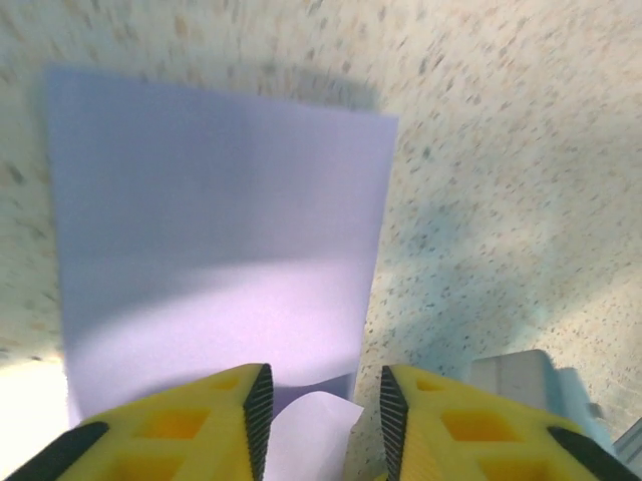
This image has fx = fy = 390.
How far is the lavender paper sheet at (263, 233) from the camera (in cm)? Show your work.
Physical span ~ 10.3 cm
Opposite edges: (58, 246), (379, 227)
Span in the image = sqrt((379 - 58)**2 + (246 - 227)**2) = 322 px
Depth = focal length * physical span / span in the image = 390 * 10.3 / 322 = 12.5 cm
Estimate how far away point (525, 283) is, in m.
0.217
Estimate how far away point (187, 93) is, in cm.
10.5
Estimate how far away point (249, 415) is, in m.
0.075
